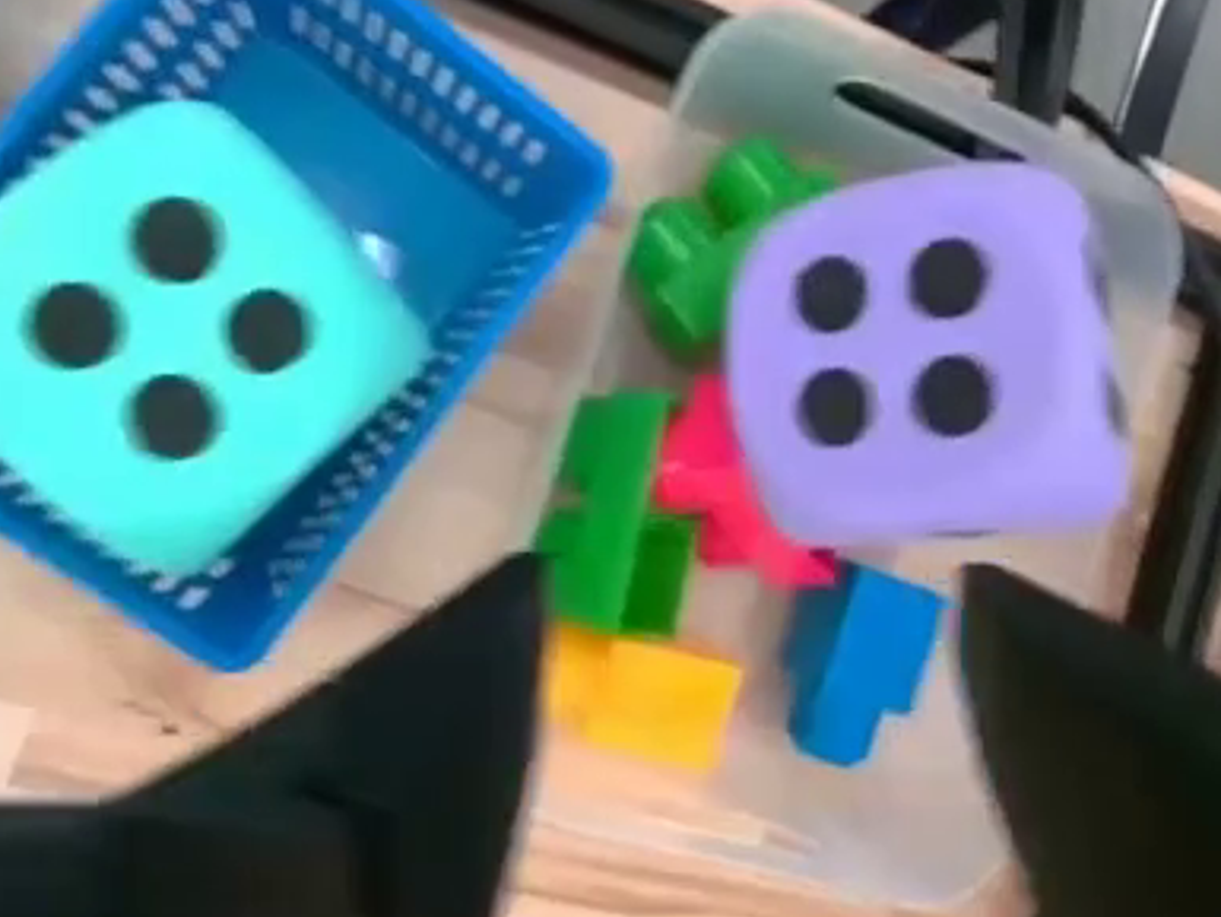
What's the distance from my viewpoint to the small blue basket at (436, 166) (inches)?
11.7 inches
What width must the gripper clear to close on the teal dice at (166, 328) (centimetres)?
7.9 centimetres
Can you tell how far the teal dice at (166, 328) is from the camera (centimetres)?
20.5 centimetres
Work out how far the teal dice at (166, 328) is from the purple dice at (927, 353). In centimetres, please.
15.7 centimetres
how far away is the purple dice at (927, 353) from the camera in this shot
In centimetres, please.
22.2 centimetres
